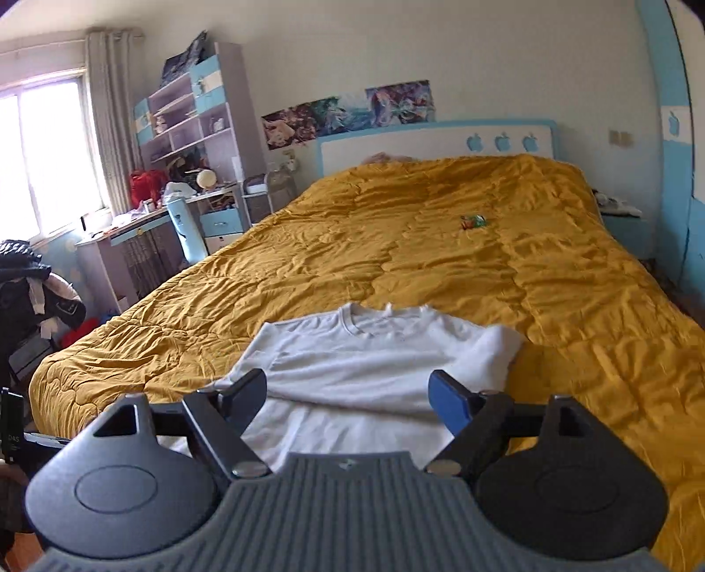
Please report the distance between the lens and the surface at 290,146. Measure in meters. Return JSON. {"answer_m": 2.27}
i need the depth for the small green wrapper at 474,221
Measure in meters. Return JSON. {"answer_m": 1.18}
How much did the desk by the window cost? The photo can't show what the desk cost, so I can't tell.
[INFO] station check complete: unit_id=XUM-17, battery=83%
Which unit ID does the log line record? The log line records the unit ID as XUM-17.
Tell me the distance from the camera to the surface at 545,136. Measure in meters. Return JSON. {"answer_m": 1.52}
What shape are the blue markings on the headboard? The blue markings are shaped like apples.
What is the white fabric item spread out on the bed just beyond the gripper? It is a white top, such as a sweatshirt or T-shirt.
